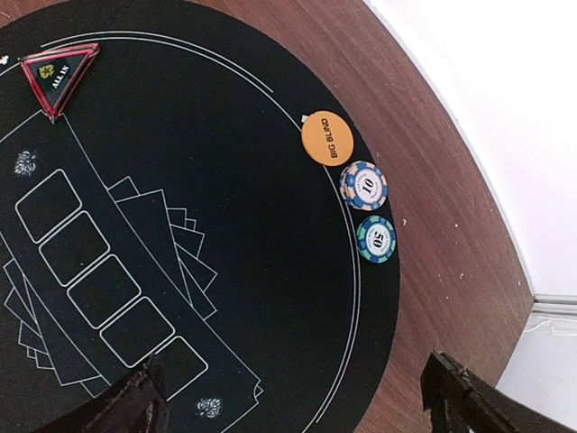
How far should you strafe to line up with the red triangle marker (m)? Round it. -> left 0.18 meters
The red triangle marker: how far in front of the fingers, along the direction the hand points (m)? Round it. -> 0.13 meters
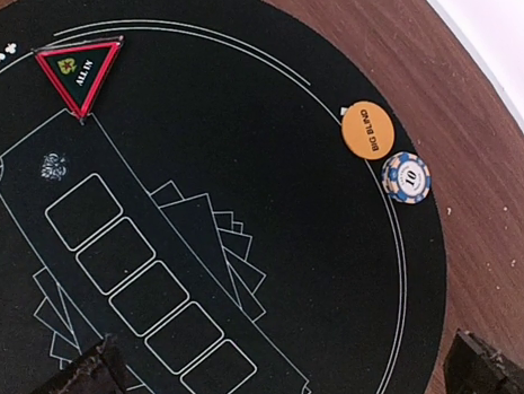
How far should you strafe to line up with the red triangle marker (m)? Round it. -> left 0.15 meters
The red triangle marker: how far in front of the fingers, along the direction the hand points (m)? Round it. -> 0.18 meters
